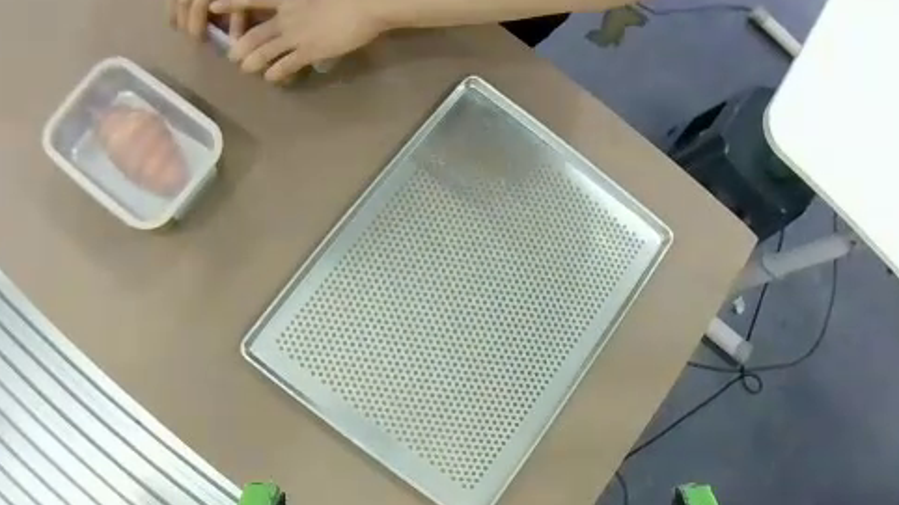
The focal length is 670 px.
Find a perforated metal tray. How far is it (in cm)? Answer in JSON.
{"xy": [459, 287], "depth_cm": 71.6}
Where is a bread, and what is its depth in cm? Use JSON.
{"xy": [137, 140], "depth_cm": 64.7}
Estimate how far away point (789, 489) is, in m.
1.724
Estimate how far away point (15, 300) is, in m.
0.744
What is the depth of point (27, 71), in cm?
65.4
